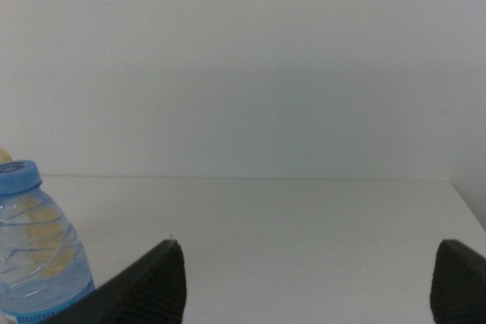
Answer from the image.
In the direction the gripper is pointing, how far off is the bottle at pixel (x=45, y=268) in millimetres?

134 mm

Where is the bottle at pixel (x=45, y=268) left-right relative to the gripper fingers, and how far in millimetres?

172 mm to the left

